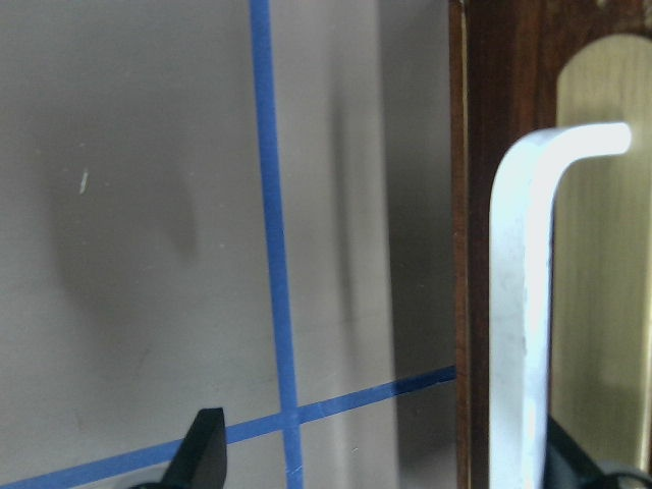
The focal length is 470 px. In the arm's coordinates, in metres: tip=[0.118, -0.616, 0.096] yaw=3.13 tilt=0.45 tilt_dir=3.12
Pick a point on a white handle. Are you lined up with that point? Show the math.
White handle: at (521, 306)
Where the gripper would land: (272, 336)
Gap right in the image ≈ 0.022 m
Gap up in the image ≈ 0.044 m
Image right, in the arm's axes = (cos(yaw), sin(yaw)) = (cos(3.13), sin(3.13)) = (-1.000, 0.012)
Image up, in the arm's axes = (-sin(yaw), cos(yaw)) = (-0.012, -1.000)
Move = gap right × image right + gap up × image up = 0.022 × (-1.000, 0.012) + 0.044 × (-0.012, -1.000) = (-0.023, -0.044) m
Target = tip + move = (0.118, -0.616) + (-0.023, -0.044) = (0.095, -0.660) m
Length of the move = √((-0.023)² + (-0.044)²) = 0.050 m
Lined up (within 0.02 m)? 0.050 ≥ 0.02, so no
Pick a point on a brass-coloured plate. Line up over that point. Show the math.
Brass-coloured plate: at (601, 254)
Where the gripper would land: (272, 336)
Gap right in the image ≈ 0.056 m
Gap up in the image ≈ 0.056 m
Image right, in the arm's axes = (cos(yaw), sin(yaw)) = (cos(3.13), sin(3.13)) = (-1.000, 0.012)
Image up, in the arm's axes = (-sin(yaw), cos(yaw)) = (-0.012, -1.000)
Move = gap right × image right + gap up × image up = 0.056 × (-1.000, 0.012) + 0.056 × (-0.012, -1.000) = (-0.057, -0.055) m
Target = tip + move = (0.118, -0.616) + (-0.057, -0.055) = (0.061, -0.671) m
Length of the move = √((-0.057)² + (-0.055)²) = 0.079 m
Lined up to begin with (within 0.02 m)? 0.079 ≥ 0.02, so no
